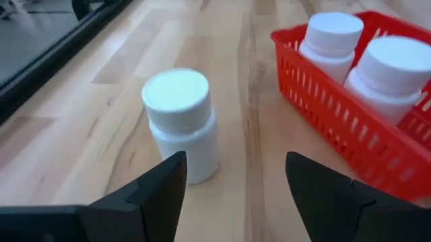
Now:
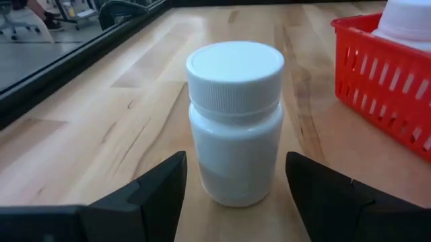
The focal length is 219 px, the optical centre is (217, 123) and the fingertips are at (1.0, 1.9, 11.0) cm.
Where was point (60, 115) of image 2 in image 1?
[48, 113]
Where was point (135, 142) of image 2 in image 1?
[115, 135]
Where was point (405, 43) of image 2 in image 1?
[322, 59]
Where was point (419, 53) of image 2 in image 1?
[326, 75]
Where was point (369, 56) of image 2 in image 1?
[295, 67]
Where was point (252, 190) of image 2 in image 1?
[201, 172]
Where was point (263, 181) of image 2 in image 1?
[209, 165]
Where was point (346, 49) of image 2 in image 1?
[281, 57]
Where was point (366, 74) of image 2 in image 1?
[295, 79]
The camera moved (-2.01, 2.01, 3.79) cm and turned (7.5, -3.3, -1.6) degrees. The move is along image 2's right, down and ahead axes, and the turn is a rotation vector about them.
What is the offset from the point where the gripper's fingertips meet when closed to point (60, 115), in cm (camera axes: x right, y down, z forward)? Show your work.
In image 1: (48, 113)
Lens distortion: small
Corrected for the turn = (48, 113) rotated by (-7.5, 3.3, 1.6) degrees = (67, 137)
Shift in y = 137 - 115 = 22 px
Pixels from centre = 137 - 123 = 14 px
Depth = (focal length * move down - pixels from centre * move ahead) / shift = (219 * 2.01 - 14 * 3.79) / 22 = (440.19 - 53.06) / 22 = 387.13 / 22 = 17.6 cm
Right of the camera ~ -12.8 cm
Down from the camera ~ -0.6 cm
Offset = (right, down, depth) - fingertips = (-12.8, -0.6, 17.6) - (1.0, 1.9, 11.0) = (-13.8, -2.5, 6.6) cm
Between the fingers? no
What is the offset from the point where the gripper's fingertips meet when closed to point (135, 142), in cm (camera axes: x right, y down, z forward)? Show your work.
In image 1: (115, 135)
Lens distortion: small
Corrected for the turn = (115, 135) rotated by (-7.5, 3.3, 1.6) degrees = (128, 161)
Shift in y = 161 - 142 = 19 px
Pixels from centre = 161 - 123 = 38 px
Depth = (focal length * move down - pixels from centre * move ahead) / shift = (219 * 2.01 - 38 * 3.79) / 19 = (440.19 - 144.02) / 19 = 296.17 / 19 = 15.6 cm
Right of the camera = (x - centre x) * depth / focal length = (135 - 217) * 15.6 / 219 = -5.8 cm
Down from the camera = (y - centre y) * depth / focal length = (142 - 123) * 15.6 / 219 = 1.4 cm
Offset = (right, down, depth) - fingertips = (-5.8, 1.4, 15.6) - (1.0, 1.9, 11.0) = (-6.8, -0.5, 4.6) cm
Between the fingers? no
